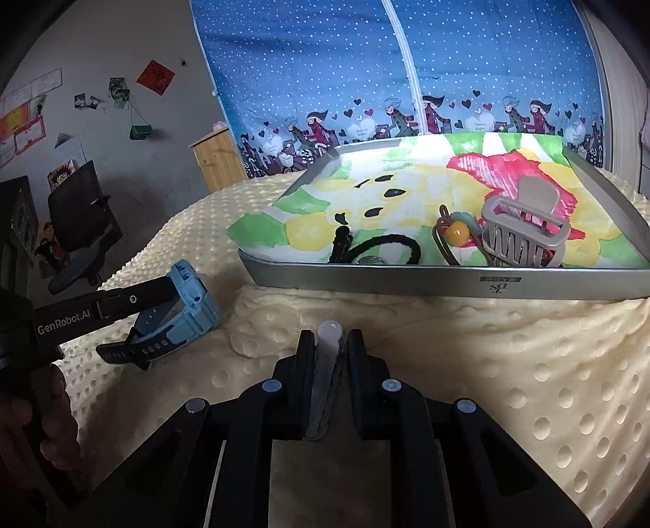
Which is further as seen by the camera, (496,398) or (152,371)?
(152,371)

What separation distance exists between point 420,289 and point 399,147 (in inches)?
9.89

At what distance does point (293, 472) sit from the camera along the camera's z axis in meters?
0.076

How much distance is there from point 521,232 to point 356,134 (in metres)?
0.749

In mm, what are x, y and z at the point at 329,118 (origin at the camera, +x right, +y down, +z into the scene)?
(8, -518, 720)

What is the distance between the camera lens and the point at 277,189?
37.5cm

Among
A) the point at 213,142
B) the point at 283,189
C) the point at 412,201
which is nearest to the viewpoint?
the point at 412,201

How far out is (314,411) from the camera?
97 mm

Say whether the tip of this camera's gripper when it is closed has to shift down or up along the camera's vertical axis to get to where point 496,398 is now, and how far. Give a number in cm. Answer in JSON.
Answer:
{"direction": "down", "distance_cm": 1.8}

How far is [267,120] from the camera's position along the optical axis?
2.628ft

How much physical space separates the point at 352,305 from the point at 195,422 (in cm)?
10.7

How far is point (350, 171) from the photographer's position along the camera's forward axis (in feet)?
1.042

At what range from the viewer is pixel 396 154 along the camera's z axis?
304mm

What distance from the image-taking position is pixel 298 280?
0.166 meters

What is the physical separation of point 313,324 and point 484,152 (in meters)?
0.298

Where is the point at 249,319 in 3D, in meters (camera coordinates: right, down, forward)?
(-0.054, 0.032, 0.165)

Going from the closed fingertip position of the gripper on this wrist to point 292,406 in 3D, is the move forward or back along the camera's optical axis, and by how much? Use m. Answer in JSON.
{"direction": "back", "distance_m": 0.060}

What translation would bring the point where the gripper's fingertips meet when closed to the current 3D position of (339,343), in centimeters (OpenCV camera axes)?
(0.5, -0.3, -1.3)

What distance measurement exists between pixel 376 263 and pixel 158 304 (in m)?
0.156

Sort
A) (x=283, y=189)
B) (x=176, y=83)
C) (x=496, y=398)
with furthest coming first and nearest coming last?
(x=176, y=83)
(x=283, y=189)
(x=496, y=398)

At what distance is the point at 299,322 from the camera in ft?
0.489

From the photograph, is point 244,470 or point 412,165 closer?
point 244,470

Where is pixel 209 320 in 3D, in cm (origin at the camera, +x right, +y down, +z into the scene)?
(-7.3, 2.9, 14.2)

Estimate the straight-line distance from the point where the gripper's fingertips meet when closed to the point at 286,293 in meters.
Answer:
0.059

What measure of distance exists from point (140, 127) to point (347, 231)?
2.141 m

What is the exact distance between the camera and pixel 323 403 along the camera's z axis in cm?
9.9

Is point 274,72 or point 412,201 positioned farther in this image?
point 274,72
